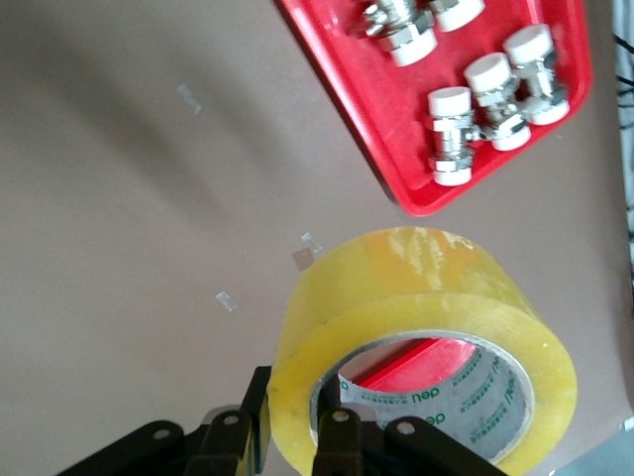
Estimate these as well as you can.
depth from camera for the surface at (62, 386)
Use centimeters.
48.8
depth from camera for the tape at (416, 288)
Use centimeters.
11.7
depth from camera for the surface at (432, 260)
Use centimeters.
13.2
